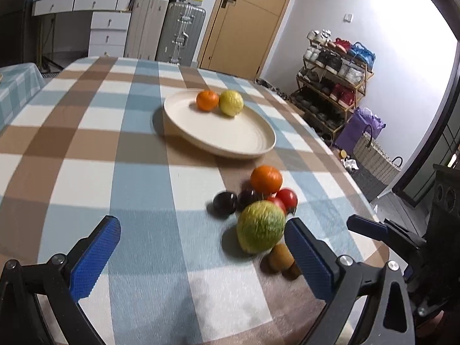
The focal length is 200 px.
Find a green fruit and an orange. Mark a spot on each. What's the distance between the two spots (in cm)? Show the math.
Green fruit: at (261, 225), depth ~ 15.9 cm
Orange: at (207, 99), depth ~ 34.9 cm
Offset across the image ~ 17.3 cm
Depth offset = 34.9 - 15.9 = 19.0 cm
Distance = sqrt(offset across the image**2 + depth offset**2) = sqrt(17.3**2 + 19.0**2) = 25.7 cm
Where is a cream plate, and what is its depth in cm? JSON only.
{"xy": [243, 136], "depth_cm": 34.1}
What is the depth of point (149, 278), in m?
0.135
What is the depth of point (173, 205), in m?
0.198
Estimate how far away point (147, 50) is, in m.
1.541
